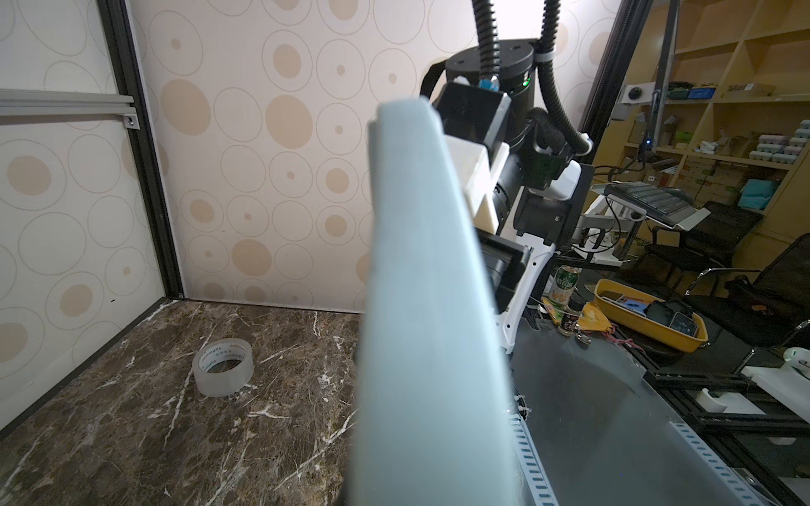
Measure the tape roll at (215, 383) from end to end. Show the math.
Actual size ≈ 10.4 cm
Opposite edges: (217, 341), (230, 393)
Size in the image = √((230 − 217)² + (393 − 341)²) = 54 px
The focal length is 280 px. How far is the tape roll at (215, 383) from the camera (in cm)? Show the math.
Depth = focal length × actual size ÷ size in the image = 280 × 10.4 ÷ 54 = 53.9 cm
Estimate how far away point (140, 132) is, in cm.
61.6
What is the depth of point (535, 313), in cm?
88.0
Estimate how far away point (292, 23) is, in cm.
57.4
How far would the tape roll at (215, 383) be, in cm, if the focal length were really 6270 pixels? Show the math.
Depth = focal length × actual size ÷ size in the image = 6270 × 10.4 ÷ 54 = 1207.6 cm
